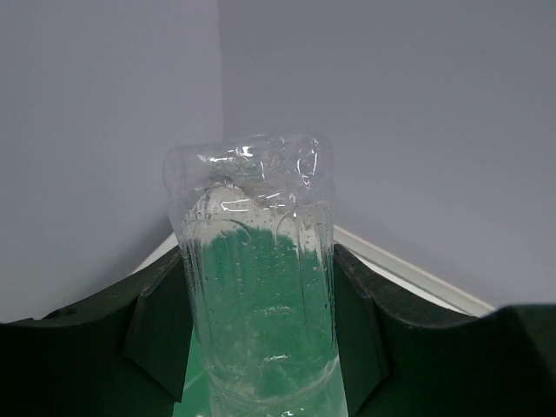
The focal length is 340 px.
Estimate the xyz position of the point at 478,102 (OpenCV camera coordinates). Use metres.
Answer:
(0.221, -0.123, 0.375)

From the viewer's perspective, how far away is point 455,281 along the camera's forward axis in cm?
56.7

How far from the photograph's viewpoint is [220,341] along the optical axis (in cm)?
14.5

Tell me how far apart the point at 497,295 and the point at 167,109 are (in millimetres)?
591

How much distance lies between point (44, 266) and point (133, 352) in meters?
0.446

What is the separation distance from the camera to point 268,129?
0.563 metres

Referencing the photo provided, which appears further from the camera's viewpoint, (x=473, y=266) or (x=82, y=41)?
(x=473, y=266)

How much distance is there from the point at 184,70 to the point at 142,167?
0.507 ft

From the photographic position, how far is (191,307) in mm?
122

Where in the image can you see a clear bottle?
(252, 208)

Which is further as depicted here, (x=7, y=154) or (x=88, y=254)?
(x=88, y=254)

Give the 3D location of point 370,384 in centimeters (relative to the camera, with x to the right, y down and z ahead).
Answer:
(2.2, 4.1, 8.1)

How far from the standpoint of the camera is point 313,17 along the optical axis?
40.9 cm

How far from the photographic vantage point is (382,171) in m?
0.500

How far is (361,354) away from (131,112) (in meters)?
0.443

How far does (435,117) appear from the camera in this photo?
0.410 meters

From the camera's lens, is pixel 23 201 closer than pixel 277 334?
No

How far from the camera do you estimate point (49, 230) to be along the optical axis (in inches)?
16.17
